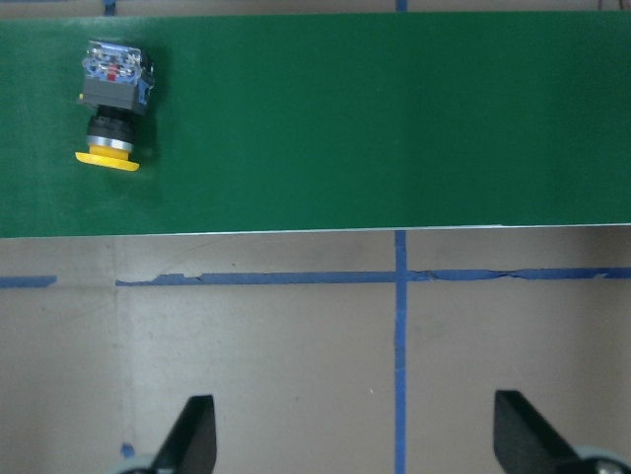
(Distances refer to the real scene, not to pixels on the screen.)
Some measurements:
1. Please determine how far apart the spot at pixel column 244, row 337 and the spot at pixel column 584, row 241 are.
The spot at pixel column 244, row 337 and the spot at pixel column 584, row 241 are 31 cm apart.
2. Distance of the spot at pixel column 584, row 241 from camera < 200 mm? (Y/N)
N
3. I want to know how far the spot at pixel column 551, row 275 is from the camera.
The spot at pixel column 551, row 275 lies at roughly 41 cm from the camera.
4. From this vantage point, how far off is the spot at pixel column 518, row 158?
The z-distance from the camera to the spot at pixel column 518, row 158 is 33 cm.
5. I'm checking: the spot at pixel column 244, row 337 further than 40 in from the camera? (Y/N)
N
